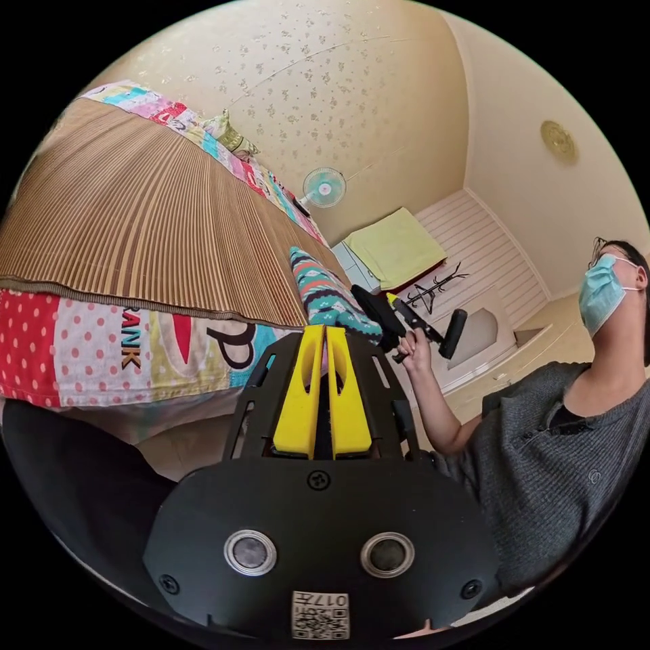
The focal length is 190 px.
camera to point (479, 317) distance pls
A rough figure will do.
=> 8 feet
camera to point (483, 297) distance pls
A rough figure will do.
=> 8 feet
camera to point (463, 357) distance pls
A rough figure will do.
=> 8 feet
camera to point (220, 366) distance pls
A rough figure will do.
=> 1 foot
